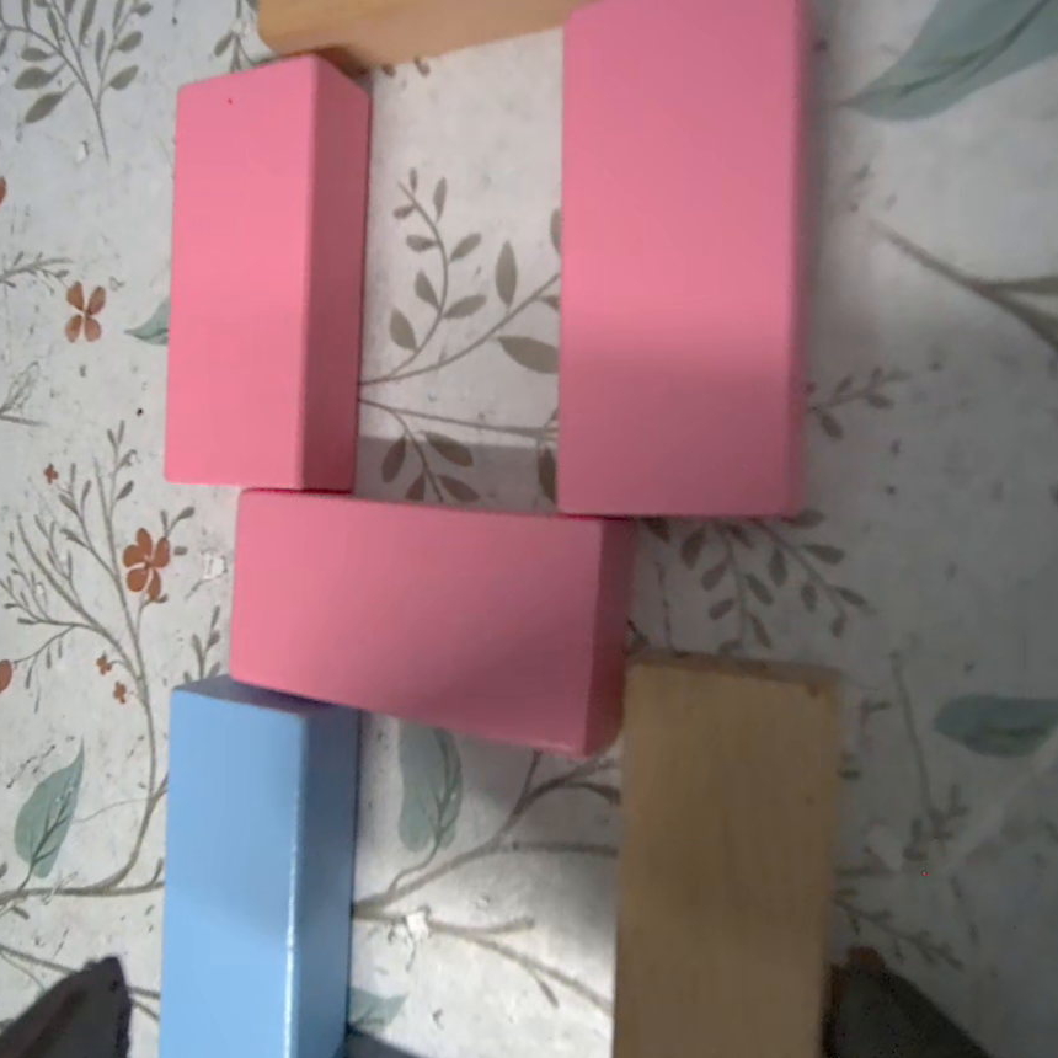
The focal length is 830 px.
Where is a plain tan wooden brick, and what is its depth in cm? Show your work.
Location: (726, 876)
Edges: (616, 976), (824, 985)
Size in the image = √((824 − 616)² + (985 − 976)²) = 208 px
Actual size ≈ 2.5 cm
Distance from the camera = focal length × actual size / size in the image = 830 × 2.5 / 208 = 10.0 cm
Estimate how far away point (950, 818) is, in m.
0.10
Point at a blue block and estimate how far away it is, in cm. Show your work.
Location: (267, 753)
Edges: (165, 897), (350, 905)
Size in the image = √((350 − 165)² + (905 − 897)²) = 185 px
Actual size ≈ 3.1 cm
Distance from the camera = focal length × actual size / size in the image = 830 × 3.1 / 185 = 13.9 cm
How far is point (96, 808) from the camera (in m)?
0.17
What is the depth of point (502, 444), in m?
0.13
